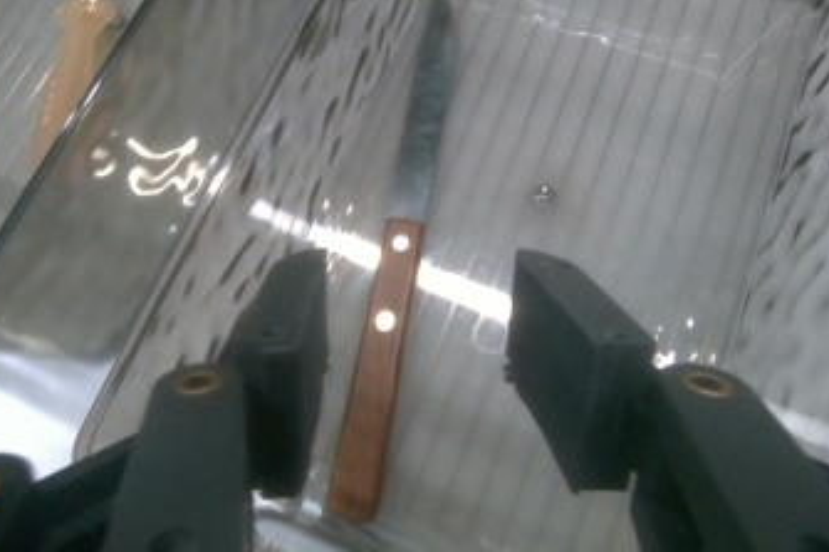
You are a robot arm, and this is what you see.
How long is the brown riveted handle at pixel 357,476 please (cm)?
10.0 cm
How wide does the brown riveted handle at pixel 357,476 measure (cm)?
1.3 cm
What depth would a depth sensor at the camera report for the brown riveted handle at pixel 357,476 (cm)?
17.1 cm
